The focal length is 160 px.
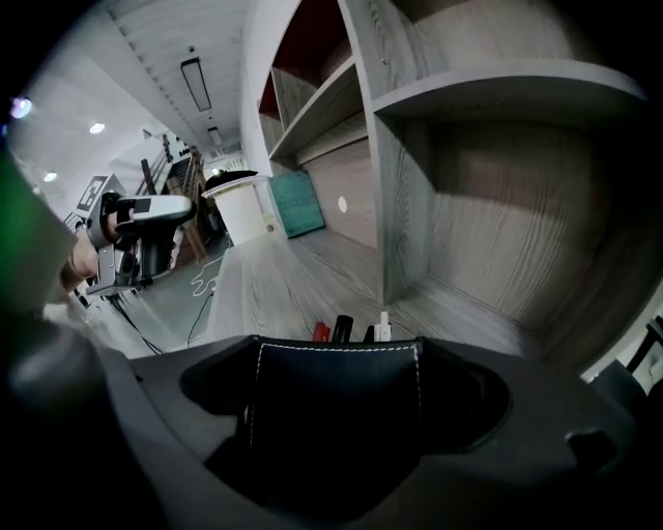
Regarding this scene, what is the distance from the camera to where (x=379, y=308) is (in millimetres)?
253

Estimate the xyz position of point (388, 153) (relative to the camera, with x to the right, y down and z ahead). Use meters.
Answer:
(0.057, -0.118, 0.144)

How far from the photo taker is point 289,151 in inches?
20.22

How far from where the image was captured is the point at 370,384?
3.28 inches

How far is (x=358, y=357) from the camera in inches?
3.52

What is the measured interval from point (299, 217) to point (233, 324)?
46.0 cm

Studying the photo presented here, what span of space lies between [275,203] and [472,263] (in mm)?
624

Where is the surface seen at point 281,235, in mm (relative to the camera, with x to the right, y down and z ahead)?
(-250, -127, 692)

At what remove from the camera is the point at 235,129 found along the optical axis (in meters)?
2.791

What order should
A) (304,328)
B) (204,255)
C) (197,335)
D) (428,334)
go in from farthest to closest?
(204,255)
(197,335)
(304,328)
(428,334)

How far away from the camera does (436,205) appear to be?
220 millimetres

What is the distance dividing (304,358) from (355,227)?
42.1 cm

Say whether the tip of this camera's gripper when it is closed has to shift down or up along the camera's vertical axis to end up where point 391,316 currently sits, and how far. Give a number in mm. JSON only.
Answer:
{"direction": "down", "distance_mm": 32}

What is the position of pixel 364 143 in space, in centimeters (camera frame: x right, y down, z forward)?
(6.2, -26.4, 29.4)

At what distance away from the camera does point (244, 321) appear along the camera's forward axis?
27.8 centimetres

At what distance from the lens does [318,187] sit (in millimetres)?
572

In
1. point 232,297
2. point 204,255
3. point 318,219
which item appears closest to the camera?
point 232,297

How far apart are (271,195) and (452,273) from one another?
62.3cm

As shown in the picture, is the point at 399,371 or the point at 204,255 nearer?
the point at 399,371

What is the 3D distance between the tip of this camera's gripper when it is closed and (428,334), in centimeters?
16.9

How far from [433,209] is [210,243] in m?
3.982

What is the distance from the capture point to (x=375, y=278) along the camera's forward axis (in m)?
0.321

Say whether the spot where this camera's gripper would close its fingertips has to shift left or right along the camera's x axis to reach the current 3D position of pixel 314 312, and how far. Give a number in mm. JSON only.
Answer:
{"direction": "left", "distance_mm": 32}

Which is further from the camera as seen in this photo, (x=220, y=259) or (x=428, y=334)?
(x=220, y=259)

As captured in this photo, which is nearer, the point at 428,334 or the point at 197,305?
the point at 428,334

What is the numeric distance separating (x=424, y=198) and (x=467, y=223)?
0.077m

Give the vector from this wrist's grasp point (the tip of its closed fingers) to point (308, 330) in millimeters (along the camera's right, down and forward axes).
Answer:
(-38, 57, 135)
